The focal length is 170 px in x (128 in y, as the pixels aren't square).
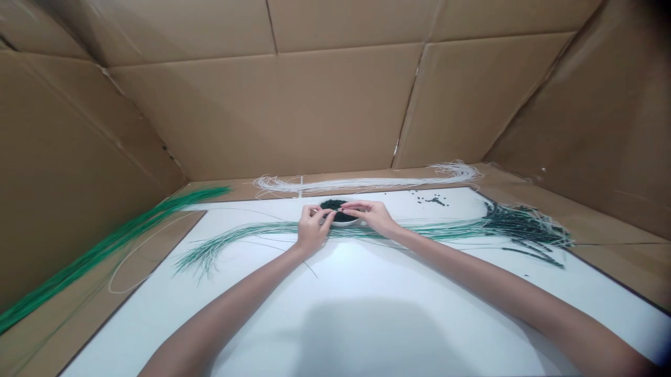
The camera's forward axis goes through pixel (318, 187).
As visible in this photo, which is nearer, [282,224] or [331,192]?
[282,224]

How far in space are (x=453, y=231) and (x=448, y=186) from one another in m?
0.235

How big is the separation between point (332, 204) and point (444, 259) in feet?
0.822

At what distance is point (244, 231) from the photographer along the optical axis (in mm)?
389

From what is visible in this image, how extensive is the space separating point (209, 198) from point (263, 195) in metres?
0.176

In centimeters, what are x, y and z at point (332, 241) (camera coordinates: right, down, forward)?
(3.0, 15.2, 35.3)

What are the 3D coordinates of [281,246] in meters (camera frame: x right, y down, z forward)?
(-0.080, 0.167, 0.356)

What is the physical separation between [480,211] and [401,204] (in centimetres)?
17.6

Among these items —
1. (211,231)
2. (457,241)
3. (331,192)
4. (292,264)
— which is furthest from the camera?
(331,192)

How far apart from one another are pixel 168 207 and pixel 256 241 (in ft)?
1.120

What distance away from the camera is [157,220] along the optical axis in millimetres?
442

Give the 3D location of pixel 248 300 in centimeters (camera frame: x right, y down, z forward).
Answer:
(-10.0, 21.7, 23.9)

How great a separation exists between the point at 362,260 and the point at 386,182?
34.4cm

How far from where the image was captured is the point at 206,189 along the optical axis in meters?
0.577

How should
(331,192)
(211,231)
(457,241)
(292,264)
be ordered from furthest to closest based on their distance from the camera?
1. (331,192)
2. (211,231)
3. (457,241)
4. (292,264)

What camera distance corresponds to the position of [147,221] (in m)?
0.439

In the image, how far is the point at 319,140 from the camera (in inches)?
49.09

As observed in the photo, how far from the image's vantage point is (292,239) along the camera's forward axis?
1.213 ft

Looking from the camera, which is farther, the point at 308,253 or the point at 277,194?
the point at 277,194

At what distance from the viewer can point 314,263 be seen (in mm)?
312

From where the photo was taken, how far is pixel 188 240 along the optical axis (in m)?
0.382

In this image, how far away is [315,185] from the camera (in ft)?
1.844

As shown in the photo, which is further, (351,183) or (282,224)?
(351,183)
